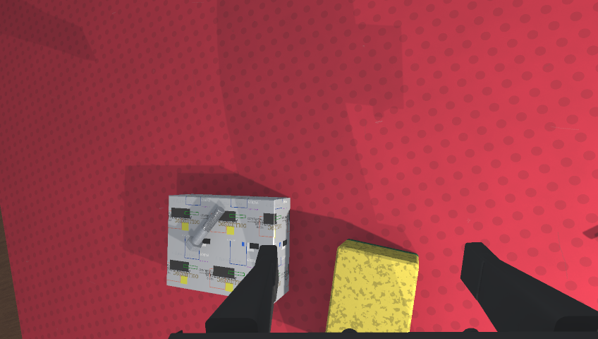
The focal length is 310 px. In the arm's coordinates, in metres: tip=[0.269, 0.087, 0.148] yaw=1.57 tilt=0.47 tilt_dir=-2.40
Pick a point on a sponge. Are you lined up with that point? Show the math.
Sponge: at (372, 288)
Where the gripper would land: (394, 219)
Gap right in the picture ≈ -0.017 m
Gap up in the picture ≈ -0.056 m
Picture right, in the arm's axes = (cos(yaw), sin(yaw)) = (cos(1.57), sin(1.57)) = (0.001, 1.000)
Picture up, in the arm's axes = (-sin(yaw), cos(yaw)) = (-1.000, 0.001)
Move = gap right × picture right + gap up × picture up = -0.017 × (0.001, 1.000) + (-0.056) × (-1.000, 0.001) = (0.056, -0.017) m
Goal = tip + move = (0.269, 0.087) + (0.056, -0.017) = (0.325, 0.070) m
Distance to move = √(0.056² + (-0.017)²) = 0.059 m
Lined up (within 0.02 m)? 0.059 ≥ 0.02, so no
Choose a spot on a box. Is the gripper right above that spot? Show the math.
Box: at (226, 240)
Where the gripper would land: (394, 219)
Gap right in the picture ≈ -0.169 m
Gap up in the picture ≈ -0.022 m
Picture right, in the arm's axes = (cos(yaw), sin(yaw)) = (cos(1.57), sin(1.57)) = (0.001, 1.000)
Picture up, in the arm's axes = (-sin(yaw), cos(yaw)) = (-1.000, 0.001)
Move = gap right × picture right + gap up × picture up = -0.169 × (0.001, 1.000) + (-0.022) × (-1.000, 0.001) = (0.022, -0.169) m
Goal = tip + move = (0.269, 0.087) + (0.022, -0.169) = (0.291, -0.082) m
Distance to move = √(0.022² + (-0.169)²) = 0.170 m
Lined up (within 0.02 m)? 0.170 ≥ 0.02, so no
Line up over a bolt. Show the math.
Bolt: at (204, 230)
Where the gripper would land: (394, 219)
Gap right in the picture ≈ -0.187 m
Gap up in the picture ≈ -0.010 m
Picture right, in the arm's axes = (cos(yaw), sin(yaw)) = (cos(1.57), sin(1.57)) = (0.001, 1.000)
Picture up, in the arm's axes = (-sin(yaw), cos(yaw)) = (-1.000, 0.001)
Move = gap right × picture right + gap up × picture up = -0.187 × (0.001, 1.000) + (-0.010) × (-1.000, 0.001) = (0.010, -0.187) m
Goal = tip + move = (0.269, 0.087) + (0.010, -0.187) = (0.279, -0.100) m
Distance to move = √(0.010² + (-0.187)²) = 0.187 m
Lined up already (within 0.02 m)? 0.187 ≥ 0.02, so no
